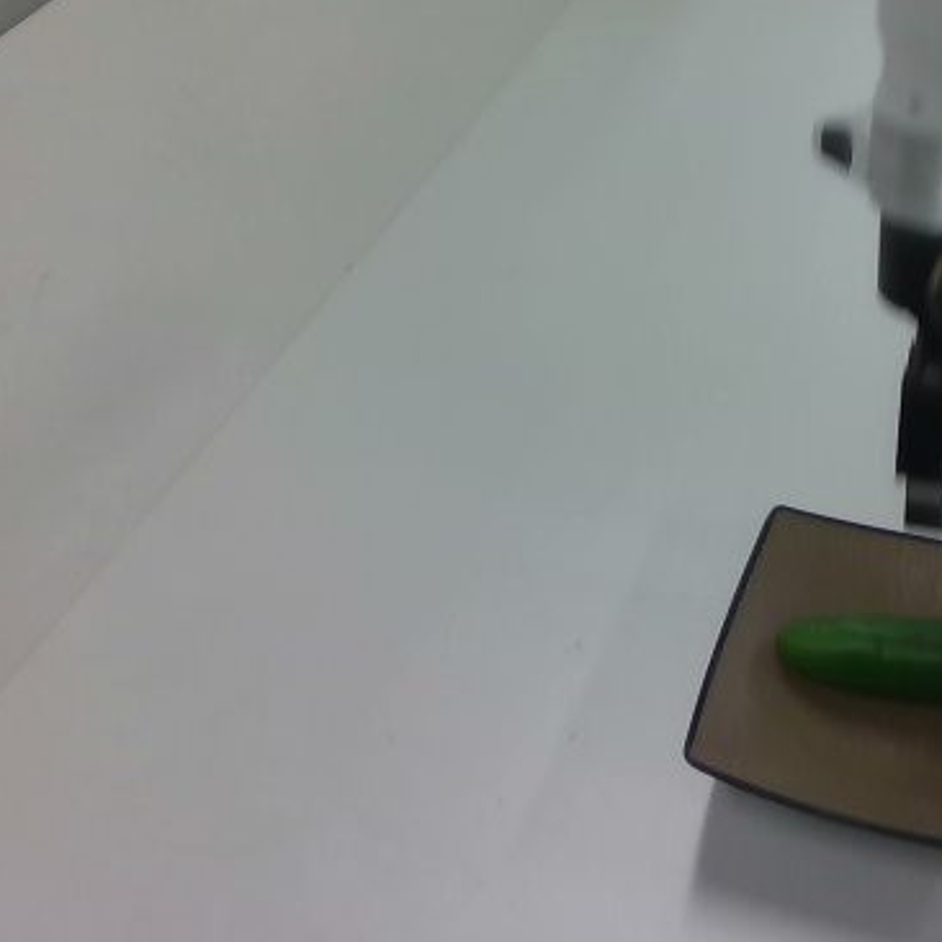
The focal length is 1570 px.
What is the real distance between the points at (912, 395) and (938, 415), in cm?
1.5
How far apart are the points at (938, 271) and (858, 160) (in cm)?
7.0
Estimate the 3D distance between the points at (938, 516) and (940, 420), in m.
0.07
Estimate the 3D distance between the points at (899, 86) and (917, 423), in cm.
15.9
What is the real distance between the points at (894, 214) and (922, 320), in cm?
5.4
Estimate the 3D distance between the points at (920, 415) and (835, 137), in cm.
14.7
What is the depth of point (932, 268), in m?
0.74
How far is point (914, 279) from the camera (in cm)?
75.2
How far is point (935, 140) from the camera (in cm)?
70.7
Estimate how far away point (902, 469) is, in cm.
75.7
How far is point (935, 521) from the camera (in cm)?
78.4
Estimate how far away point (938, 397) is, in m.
0.74
